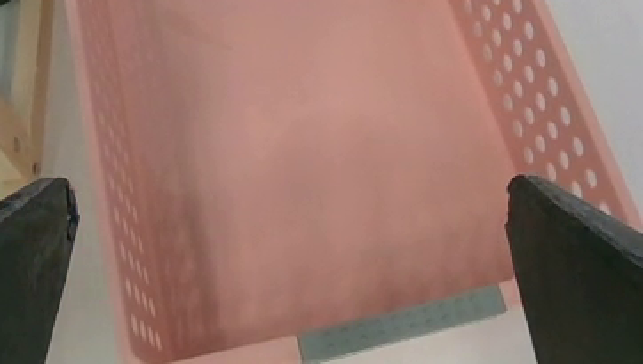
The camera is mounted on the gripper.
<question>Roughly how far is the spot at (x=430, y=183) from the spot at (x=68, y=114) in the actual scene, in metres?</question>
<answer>0.193</answer>
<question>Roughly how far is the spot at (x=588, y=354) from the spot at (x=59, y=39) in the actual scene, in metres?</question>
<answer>0.363</answer>
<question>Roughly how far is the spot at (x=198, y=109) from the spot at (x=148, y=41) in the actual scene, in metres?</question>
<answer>0.050</answer>
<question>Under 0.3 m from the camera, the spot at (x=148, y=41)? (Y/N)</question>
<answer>N</answer>
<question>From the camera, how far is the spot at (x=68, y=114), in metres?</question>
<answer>0.401</answer>
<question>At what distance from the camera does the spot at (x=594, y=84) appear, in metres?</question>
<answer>0.427</answer>
